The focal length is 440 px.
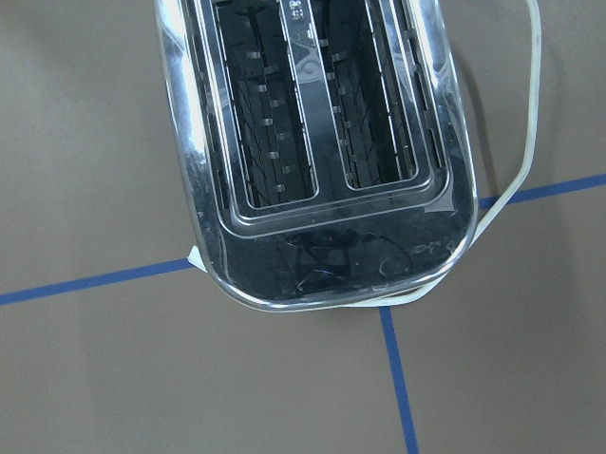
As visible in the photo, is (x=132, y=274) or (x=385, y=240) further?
(x=132, y=274)

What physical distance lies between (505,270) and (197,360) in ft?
0.972

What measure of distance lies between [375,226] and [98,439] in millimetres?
348

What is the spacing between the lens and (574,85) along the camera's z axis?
16.42 inches

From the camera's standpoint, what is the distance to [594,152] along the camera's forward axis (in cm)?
41.0

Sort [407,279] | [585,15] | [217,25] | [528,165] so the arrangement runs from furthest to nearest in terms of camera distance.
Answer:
[585,15] > [528,165] > [217,25] > [407,279]

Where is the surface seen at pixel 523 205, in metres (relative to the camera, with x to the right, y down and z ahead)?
(0.205, -0.020, 0.409)

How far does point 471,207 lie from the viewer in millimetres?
228

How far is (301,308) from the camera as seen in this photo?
0.231m

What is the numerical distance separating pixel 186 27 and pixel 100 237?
25.1cm

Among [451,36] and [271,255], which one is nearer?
[271,255]

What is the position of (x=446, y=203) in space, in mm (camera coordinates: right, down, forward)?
(75, -12, 228)

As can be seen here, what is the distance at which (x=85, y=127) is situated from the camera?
43.3 cm

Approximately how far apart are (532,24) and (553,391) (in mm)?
338

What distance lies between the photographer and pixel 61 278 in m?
0.421

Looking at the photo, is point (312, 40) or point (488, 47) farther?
point (488, 47)

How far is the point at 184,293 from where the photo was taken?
41.4 cm

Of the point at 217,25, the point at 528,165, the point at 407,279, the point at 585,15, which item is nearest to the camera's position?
the point at 407,279

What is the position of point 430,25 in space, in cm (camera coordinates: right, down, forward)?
(6.9, -10.9, 23.8)

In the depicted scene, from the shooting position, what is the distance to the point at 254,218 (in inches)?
9.10

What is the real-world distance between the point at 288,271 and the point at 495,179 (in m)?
0.271

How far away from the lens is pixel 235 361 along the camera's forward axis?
0.407 metres

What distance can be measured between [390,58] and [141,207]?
0.282 meters
